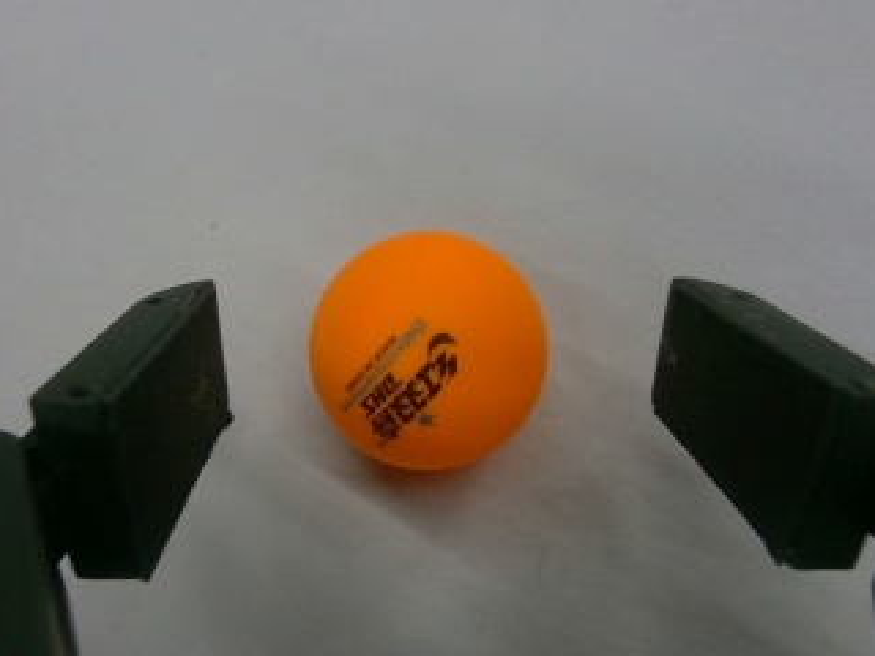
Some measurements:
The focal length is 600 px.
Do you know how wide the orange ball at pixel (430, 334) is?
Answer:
approx. 37 millimeters
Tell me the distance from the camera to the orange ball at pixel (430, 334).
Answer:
approx. 88 millimeters
